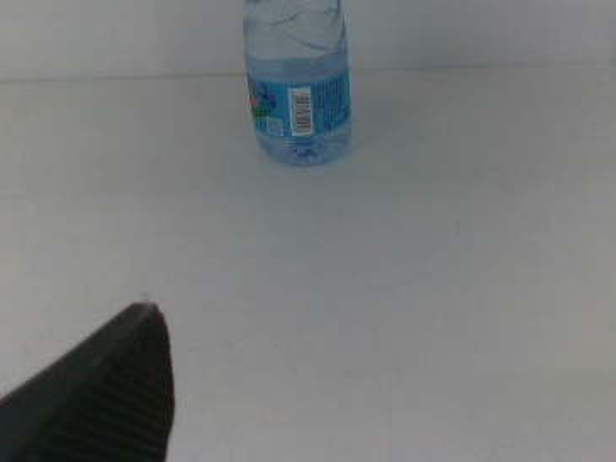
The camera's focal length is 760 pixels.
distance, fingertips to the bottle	36 cm
